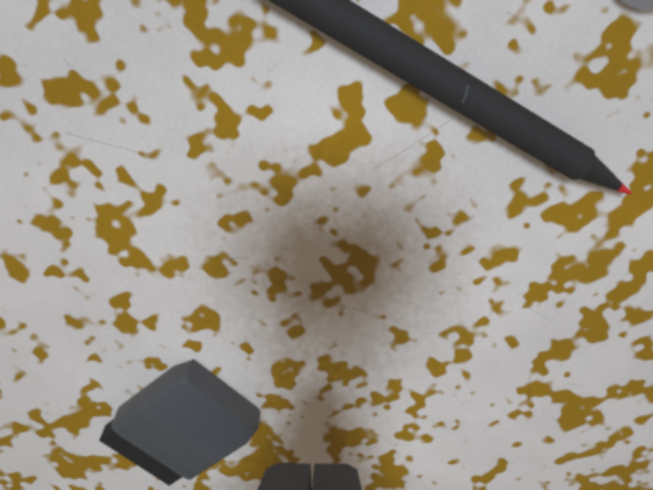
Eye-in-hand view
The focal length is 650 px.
**Question:** Let me know whether the plug at x=181, y=423 is farther from the camera than 20 inches. (yes/no)
**Answer:** No

**Question:** Looking at this photo, what's the depth of the pen at x=453, y=87, in inches? Tell me briefly.
**Answer:** Estimated at 5.2 inches.

**Question:** I'm wondering how far the plug at x=181, y=423 is from the pen at x=453, y=87. (in inches) Tell me briefly.
**Answer:** Approximately 4.6 inches.

**Question:** Please report the distance between the lens and the surface at x=489, y=331. (in inches) Tell me briefly.
**Answer:** 6.9 inches from the camera.

**Question:** The surface at x=147, y=441 or the surface at x=559, y=227: which one is farther away from the camera? Tell me briefly.
**Answer:** The surface at x=147, y=441.

**Question:** How far into the scene is the surface at x=229, y=208, counting from the camera, in inches? Tell me briefly.
**Answer:** Roughly 6.2 inches.

**Question:** Give the depth of the surface at x=367, y=256 relative to the camera. (in inches) Tell me briefly.
**Answer:** I'd estimate 6.4 inches.

**Question:** Q: distance between the surface at x=559, y=227 and the surface at x=555, y=315, in inches? Tell me briefly.
**Answer:** Best guess: 1.1 inches.

